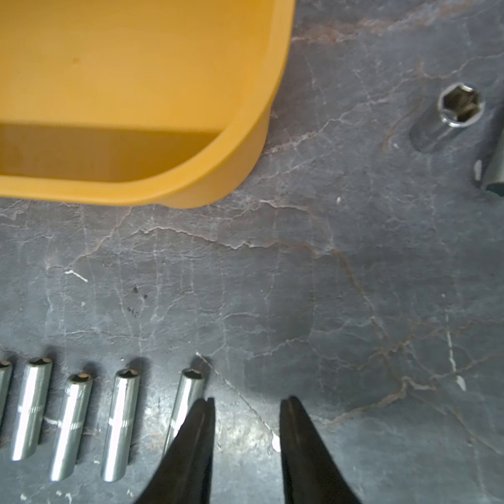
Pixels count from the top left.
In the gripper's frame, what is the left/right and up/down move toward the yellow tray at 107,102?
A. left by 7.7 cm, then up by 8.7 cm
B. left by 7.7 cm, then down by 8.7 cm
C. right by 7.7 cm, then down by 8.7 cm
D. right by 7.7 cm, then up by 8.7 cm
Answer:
A
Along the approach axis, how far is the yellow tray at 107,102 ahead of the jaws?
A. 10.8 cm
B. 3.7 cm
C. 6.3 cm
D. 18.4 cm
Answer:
A
